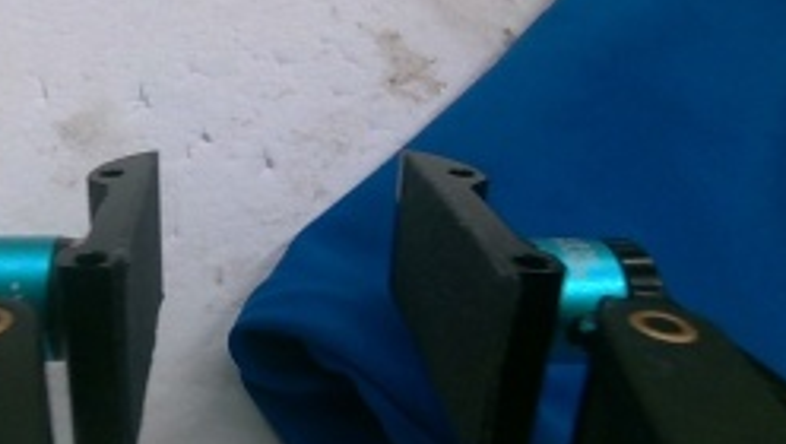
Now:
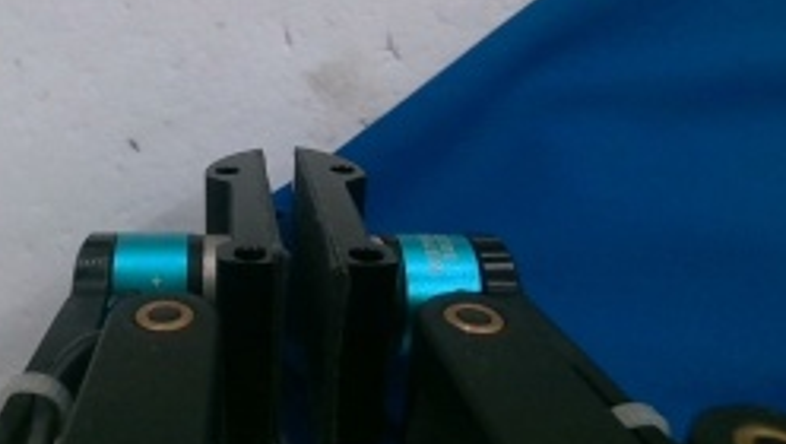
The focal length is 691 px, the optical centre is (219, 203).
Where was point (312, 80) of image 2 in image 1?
[61, 130]
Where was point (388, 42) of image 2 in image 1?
[139, 93]
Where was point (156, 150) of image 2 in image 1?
out of view
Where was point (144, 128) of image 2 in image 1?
out of view
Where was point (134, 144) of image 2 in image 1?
out of view
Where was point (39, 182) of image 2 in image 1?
out of view
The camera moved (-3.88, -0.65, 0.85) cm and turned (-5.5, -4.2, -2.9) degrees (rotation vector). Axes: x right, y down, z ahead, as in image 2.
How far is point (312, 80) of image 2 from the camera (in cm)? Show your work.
Same point in image 1: (61, 130)
Lens distortion: small
Corrected for the turn = (61, 130) rotated by (5.5, 4.2, 2.9) degrees = (117, 57)
Shift in x = 117 - 312 = -195 px
Pixels from centre = 117 - 219 = -102 px
Depth = (focal length * move right - pixels from centre * move ahead) / shift = (691 * (-3.88) - (-102) * 0.85) / (-195) = (-2681.08 - (-86.7)) / (-195) = -2594.38 / (-195) = 13.3 cm
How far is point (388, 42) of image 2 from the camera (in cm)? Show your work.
Same point in image 1: (139, 93)
Lens distortion: small
Corrected for the turn = (139, 93) rotated by (5.5, 4.2, 2.9) degrees = (196, 22)
Shift in x = 196 - 388 = -192 px
Pixels from centre = 196 - 219 = -23 px
Depth = (focal length * move right - pixels from centre * move ahead) / shift = (691 * (-3.88) - (-23) * 0.85) / (-192) = (-2681.08 - (-19.55)) / (-192) = -2661.53 / (-192) = 13.9 cm
